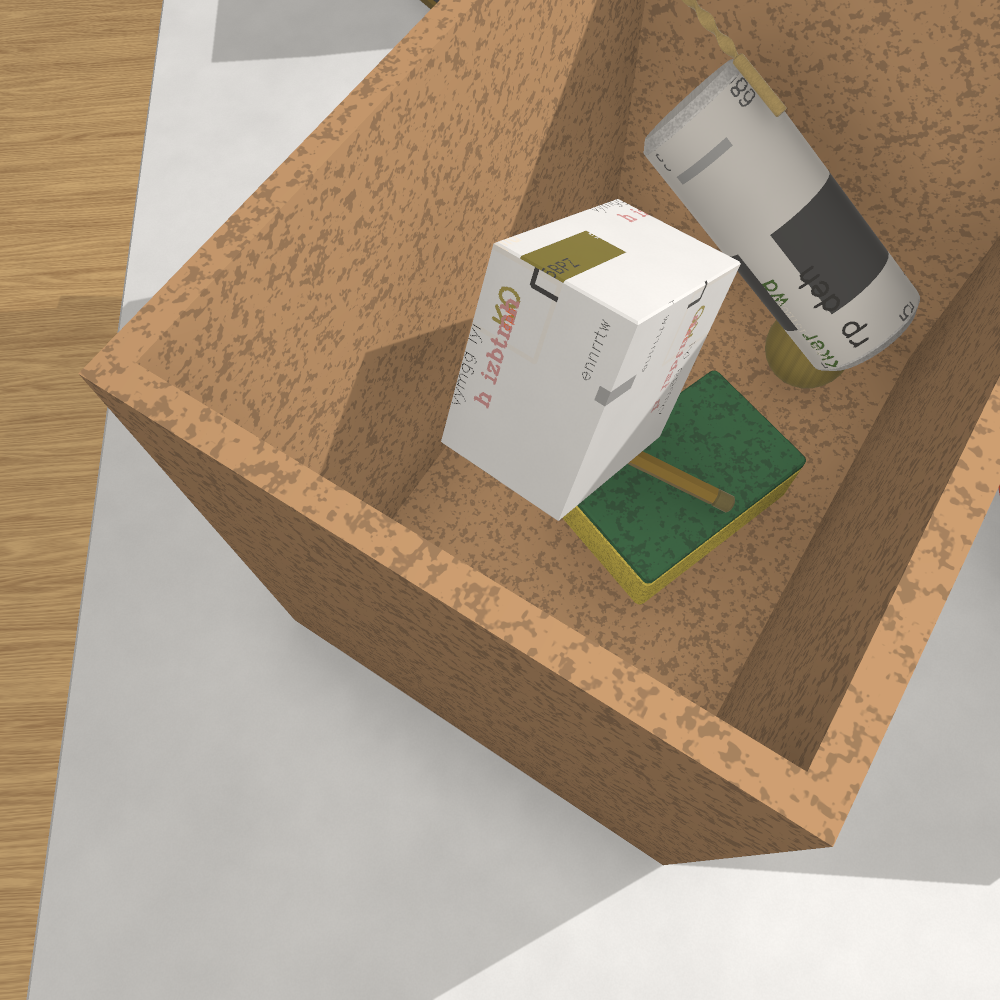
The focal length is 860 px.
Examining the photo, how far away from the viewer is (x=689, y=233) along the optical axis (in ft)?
1.566

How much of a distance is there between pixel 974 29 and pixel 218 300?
28.6 cm

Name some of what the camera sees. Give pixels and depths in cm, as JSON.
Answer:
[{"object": "box", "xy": [581, 349], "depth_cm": 28.5}]

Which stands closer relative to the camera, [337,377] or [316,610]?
[337,377]

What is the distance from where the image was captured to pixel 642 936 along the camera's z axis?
0.356m

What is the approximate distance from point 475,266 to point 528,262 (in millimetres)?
85

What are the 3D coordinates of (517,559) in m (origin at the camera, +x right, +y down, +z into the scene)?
(0.009, 0.029, 0.420)

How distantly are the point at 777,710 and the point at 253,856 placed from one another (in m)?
0.244

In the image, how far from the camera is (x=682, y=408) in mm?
408

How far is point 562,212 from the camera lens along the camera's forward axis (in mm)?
421

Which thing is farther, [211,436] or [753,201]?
[753,201]

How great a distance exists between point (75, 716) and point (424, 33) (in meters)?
0.327

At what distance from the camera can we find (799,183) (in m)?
0.350

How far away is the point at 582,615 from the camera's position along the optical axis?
0.408 meters

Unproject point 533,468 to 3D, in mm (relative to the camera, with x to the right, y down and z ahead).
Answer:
(12, -12, 319)

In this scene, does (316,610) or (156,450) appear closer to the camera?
(156,450)

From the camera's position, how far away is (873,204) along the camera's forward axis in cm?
39.6

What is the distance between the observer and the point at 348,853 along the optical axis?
14.62 inches
